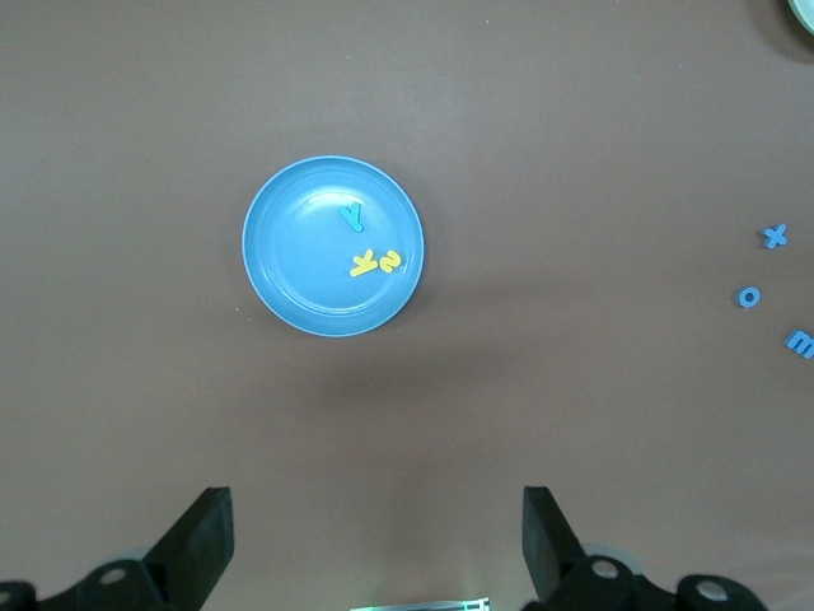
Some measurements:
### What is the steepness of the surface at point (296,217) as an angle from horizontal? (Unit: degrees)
2°

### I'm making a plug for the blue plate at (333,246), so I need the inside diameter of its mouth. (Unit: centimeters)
18.6 centimetres

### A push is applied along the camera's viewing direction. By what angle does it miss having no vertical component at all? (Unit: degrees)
77°

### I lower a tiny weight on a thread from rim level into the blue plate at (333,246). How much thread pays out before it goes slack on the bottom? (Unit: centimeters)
1.4 centimetres

